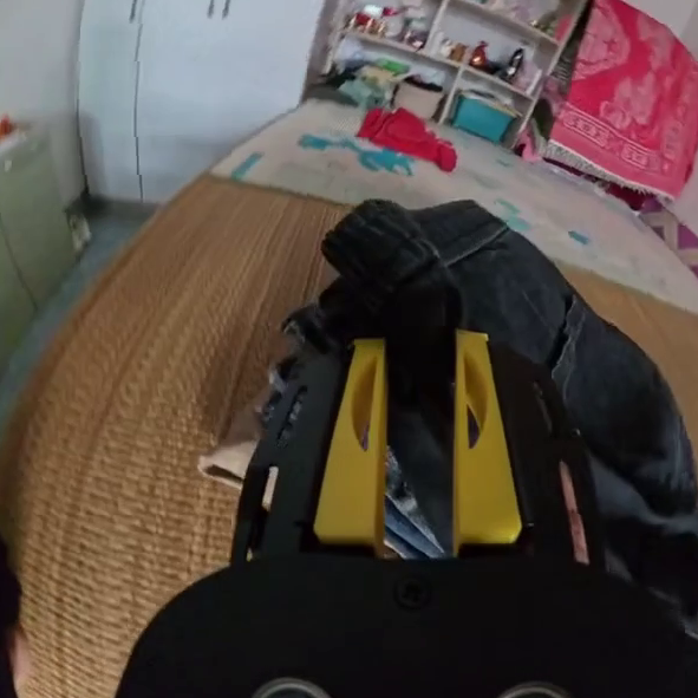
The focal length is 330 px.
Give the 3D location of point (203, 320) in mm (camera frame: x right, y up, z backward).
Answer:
(-331, 60, -736)

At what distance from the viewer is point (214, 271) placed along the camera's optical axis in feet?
2.756

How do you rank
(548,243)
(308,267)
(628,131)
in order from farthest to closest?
(628,131)
(548,243)
(308,267)

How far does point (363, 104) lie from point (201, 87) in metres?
1.287

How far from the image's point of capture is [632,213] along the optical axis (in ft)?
7.939

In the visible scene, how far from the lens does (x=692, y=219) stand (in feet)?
6.165

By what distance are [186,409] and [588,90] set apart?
11.695 ft

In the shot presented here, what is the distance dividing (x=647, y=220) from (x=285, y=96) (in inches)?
144.21

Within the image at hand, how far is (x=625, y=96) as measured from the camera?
1.750 metres

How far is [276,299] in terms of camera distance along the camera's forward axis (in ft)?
2.690

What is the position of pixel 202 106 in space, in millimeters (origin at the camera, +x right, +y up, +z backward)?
(-1155, 1689, -1970)

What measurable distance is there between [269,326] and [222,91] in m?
2.205

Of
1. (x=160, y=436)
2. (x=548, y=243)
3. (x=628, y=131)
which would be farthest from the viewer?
(x=628, y=131)

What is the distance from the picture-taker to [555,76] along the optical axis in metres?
2.095

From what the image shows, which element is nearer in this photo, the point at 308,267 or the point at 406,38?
the point at 308,267

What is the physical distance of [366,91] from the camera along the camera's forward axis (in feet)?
7.605

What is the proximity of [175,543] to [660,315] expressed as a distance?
81.07 inches

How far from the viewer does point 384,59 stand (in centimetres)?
246.5

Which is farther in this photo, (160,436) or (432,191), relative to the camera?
(432,191)

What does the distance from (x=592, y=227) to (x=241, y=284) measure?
2170 mm

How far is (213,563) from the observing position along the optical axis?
0.450 m

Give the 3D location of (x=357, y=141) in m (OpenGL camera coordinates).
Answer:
(0.000, 1.187, -1.725)

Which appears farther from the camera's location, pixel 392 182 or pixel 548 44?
pixel 548 44
